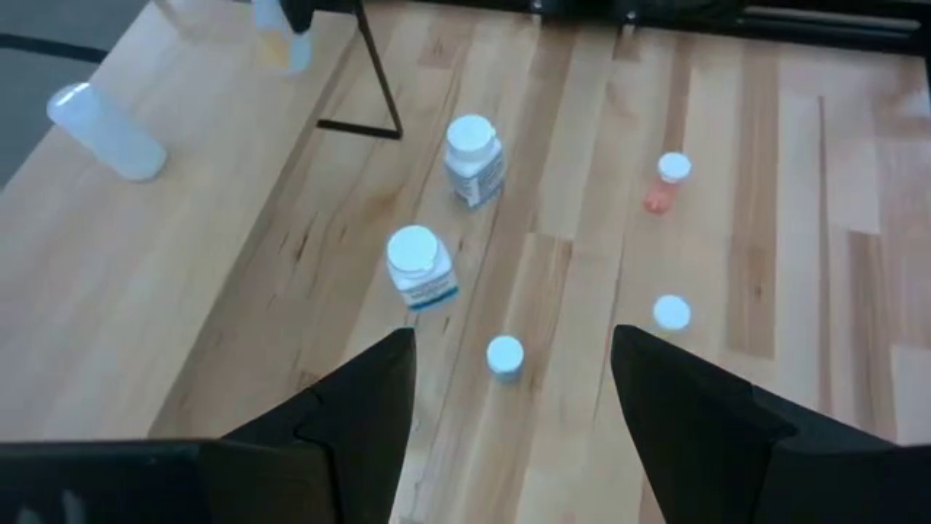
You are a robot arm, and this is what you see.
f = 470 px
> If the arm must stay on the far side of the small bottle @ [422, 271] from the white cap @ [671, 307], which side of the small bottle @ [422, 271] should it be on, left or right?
left
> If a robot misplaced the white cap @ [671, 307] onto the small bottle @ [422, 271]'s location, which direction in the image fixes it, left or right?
right
